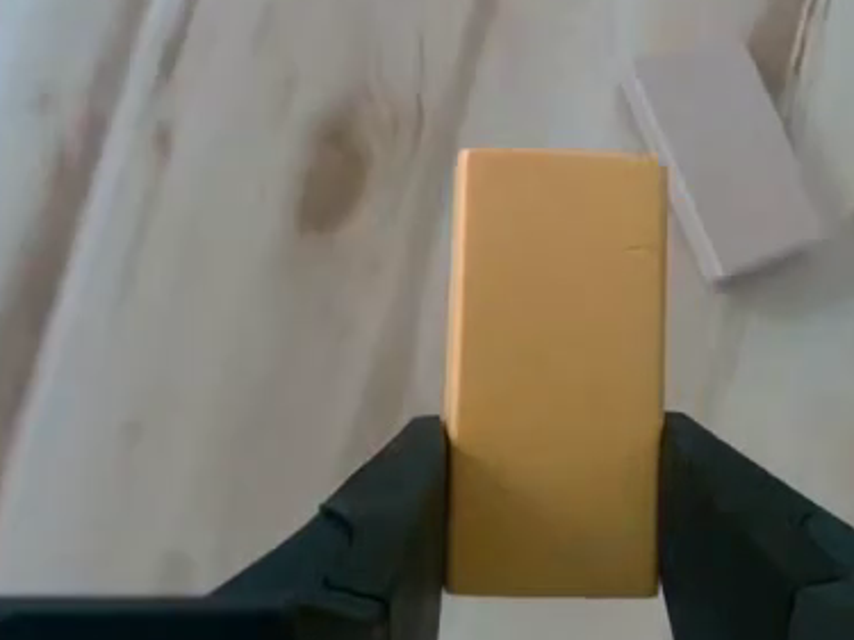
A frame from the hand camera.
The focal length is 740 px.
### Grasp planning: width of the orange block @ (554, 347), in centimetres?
The orange block @ (554, 347): about 3.0 cm.

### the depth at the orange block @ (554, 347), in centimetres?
10.2 cm, roughly.

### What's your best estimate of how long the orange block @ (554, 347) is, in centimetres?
Somewhere around 6.2 cm.

